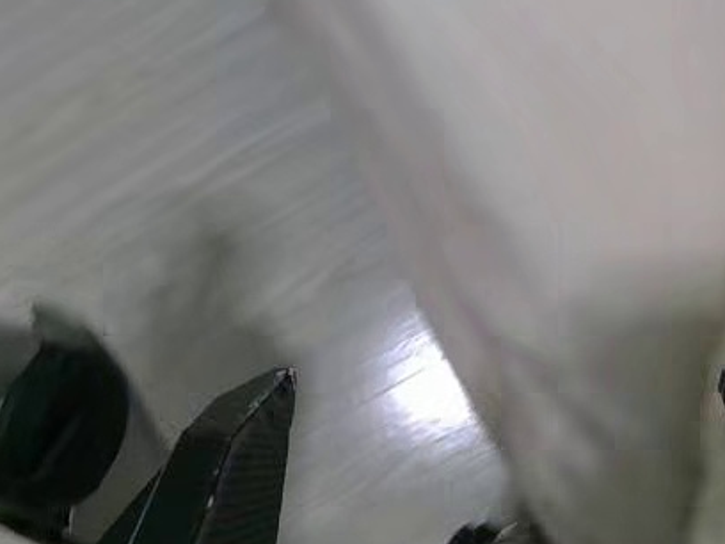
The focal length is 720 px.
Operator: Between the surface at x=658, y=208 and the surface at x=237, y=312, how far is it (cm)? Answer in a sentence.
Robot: The surface at x=237, y=312 and the surface at x=658, y=208 sit about 51.7 cm from each other.
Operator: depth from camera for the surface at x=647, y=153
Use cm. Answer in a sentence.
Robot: Relative to the camera, the surface at x=647, y=153 sits at a depth of 20.5 cm.
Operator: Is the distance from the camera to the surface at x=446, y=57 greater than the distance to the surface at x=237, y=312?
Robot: no
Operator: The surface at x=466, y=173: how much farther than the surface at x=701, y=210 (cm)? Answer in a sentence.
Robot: Along the depth axis, the surface at x=466, y=173 lies beyond the surface at x=701, y=210 by 4.3 cm.
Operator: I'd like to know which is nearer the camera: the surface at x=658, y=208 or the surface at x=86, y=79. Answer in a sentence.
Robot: Comparing the surface at x=658, y=208 with the surface at x=86, y=79, the nearer to the camera is the surface at x=658, y=208.
